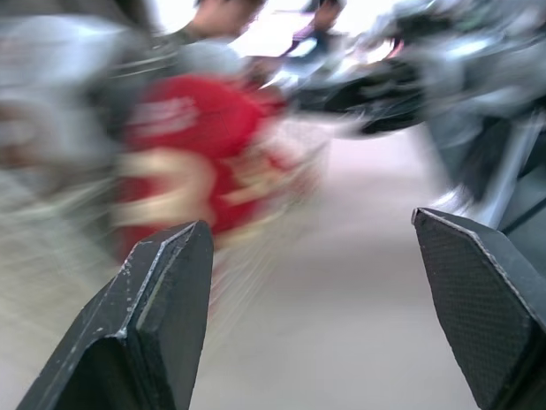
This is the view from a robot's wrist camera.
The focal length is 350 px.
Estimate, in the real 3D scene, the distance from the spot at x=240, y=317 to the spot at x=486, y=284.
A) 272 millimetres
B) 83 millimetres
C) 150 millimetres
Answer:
A
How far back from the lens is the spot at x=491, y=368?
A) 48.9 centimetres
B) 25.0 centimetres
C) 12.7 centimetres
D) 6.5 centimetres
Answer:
D
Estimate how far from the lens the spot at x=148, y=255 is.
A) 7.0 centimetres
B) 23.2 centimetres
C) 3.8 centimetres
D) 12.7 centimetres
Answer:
A
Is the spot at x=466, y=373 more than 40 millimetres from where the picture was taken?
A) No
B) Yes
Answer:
B
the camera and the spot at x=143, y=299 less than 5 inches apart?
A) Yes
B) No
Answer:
A
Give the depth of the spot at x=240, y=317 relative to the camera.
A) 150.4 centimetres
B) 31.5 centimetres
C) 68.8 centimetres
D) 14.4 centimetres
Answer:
B
